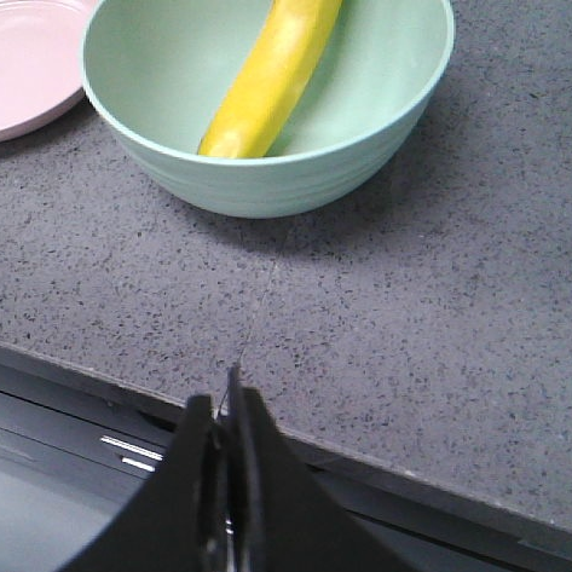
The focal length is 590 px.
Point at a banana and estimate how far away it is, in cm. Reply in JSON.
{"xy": [264, 93], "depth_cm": 34.4}
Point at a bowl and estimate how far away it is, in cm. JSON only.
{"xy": [160, 61], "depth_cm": 38.1}
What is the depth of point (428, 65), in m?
0.304
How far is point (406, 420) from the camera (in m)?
0.293
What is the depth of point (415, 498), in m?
0.295
